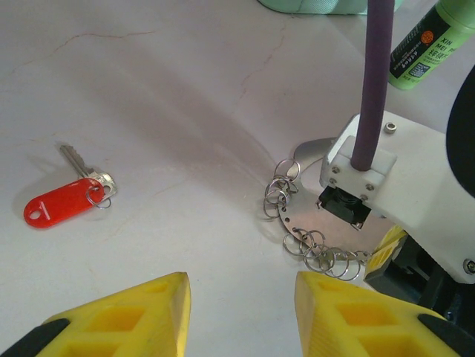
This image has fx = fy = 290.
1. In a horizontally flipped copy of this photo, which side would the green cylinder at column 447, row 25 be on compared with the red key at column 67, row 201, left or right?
Left
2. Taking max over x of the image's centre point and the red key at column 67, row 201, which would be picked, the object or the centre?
The centre
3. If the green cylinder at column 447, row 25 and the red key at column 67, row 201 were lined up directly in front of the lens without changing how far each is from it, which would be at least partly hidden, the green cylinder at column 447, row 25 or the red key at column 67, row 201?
The green cylinder
